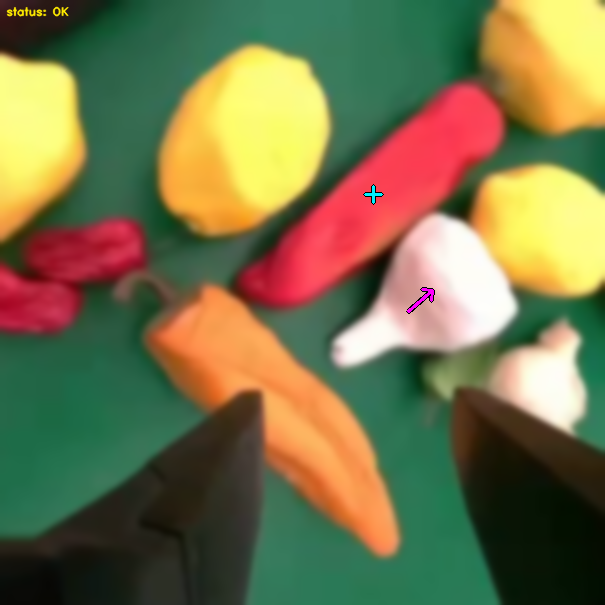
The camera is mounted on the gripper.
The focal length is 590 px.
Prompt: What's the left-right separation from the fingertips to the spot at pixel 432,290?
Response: 4.5 centimeters to the right

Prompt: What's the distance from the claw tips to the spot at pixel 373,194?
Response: 13.5 centimeters

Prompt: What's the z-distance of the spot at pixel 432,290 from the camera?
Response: 22.8 centimeters

